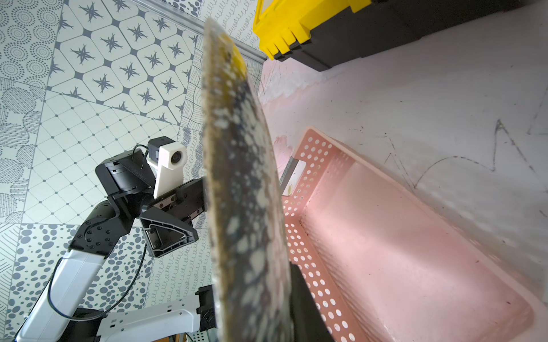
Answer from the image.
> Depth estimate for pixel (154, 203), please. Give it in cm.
28.4 cm
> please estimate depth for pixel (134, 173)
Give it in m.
0.332 m
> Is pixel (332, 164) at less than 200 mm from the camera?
no
